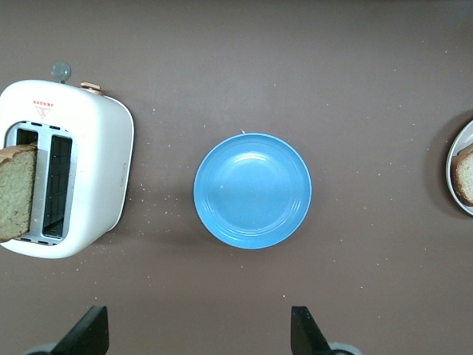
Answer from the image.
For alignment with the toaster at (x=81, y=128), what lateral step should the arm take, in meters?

For the toaster at (x=81, y=128): 0.155 meters left.

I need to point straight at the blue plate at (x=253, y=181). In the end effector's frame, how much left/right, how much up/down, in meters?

Shift 0.068 meters right and 0.053 meters up.

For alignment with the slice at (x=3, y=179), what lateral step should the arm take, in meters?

For the slice at (x=3, y=179): 0.219 meters left.

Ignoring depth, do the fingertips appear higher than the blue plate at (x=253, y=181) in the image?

No.

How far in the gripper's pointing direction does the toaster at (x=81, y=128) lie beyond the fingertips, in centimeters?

It's 21.4 centimeters.

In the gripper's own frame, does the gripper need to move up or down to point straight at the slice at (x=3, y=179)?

Move the gripper up.

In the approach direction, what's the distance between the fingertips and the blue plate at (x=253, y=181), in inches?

14.8 inches forward.

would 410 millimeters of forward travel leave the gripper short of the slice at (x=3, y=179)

No.

